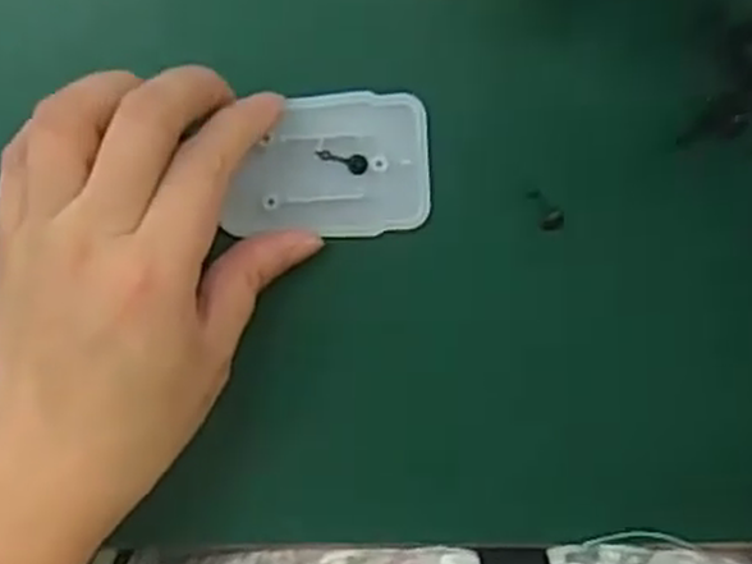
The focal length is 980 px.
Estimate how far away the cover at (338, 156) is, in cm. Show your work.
Endpoints: (224, 204), (431, 204)
Physical size ≈ 6.8 cm
Size in pixels = 431 - 224 = 207 px
Distance = focal length × physical size / size in pixels = 980 × 6.8 / 207 = 32.2 cm
